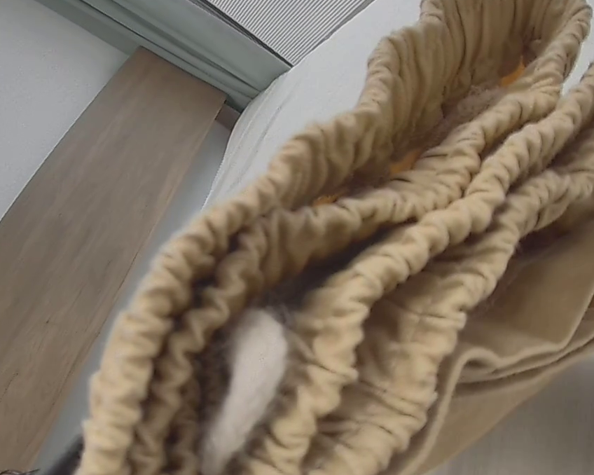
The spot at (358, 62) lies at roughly 72.6 cm from the camera.
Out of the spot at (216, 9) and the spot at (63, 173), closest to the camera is the spot at (63, 173).
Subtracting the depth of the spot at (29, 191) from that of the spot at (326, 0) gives 15.5 cm.
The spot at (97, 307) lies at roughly 86.8 cm from the camera.
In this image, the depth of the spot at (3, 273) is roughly 74.3 cm.
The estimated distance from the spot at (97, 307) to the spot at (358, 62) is 87.9 cm.
